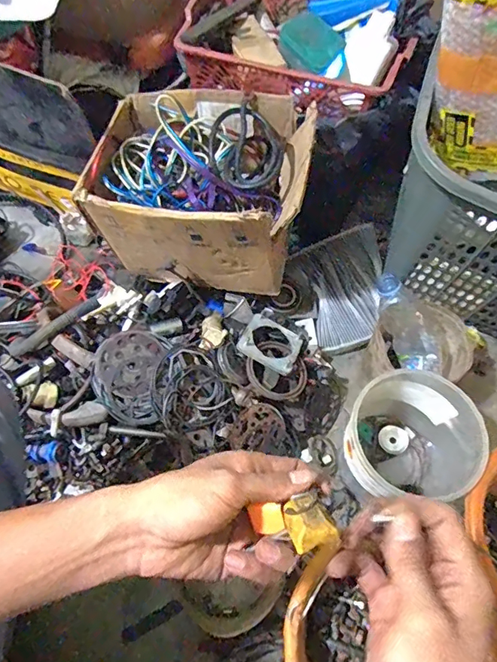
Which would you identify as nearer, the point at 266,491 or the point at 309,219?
the point at 266,491

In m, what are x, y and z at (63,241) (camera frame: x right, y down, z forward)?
(-0.353, -0.172, 0.884)

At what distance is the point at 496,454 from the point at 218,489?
0.438 metres

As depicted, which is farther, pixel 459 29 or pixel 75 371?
pixel 75 371

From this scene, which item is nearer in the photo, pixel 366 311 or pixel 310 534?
pixel 310 534

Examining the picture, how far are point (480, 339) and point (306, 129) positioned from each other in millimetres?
457

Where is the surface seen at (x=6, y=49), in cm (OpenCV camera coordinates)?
(-33.7, -39.3, 64.6)

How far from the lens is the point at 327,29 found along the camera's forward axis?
754 millimetres

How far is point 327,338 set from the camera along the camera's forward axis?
2.675 feet

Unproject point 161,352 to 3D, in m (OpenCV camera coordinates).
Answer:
(-0.127, 0.031, 0.679)

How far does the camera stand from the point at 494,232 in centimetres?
59.4

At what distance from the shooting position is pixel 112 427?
66.1 centimetres

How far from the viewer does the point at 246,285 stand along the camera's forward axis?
2.420ft

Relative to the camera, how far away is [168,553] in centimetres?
30.1

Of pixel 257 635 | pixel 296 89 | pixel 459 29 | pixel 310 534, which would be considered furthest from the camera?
pixel 296 89

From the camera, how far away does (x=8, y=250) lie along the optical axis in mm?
870

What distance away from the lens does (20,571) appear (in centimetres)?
28.3

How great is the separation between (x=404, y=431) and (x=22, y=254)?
0.743 metres

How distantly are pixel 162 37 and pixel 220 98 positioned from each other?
16.9cm

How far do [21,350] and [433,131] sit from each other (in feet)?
2.193

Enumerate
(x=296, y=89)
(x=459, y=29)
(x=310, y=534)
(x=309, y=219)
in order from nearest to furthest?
1. (x=310, y=534)
2. (x=459, y=29)
3. (x=296, y=89)
4. (x=309, y=219)

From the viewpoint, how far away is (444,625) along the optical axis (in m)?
0.244
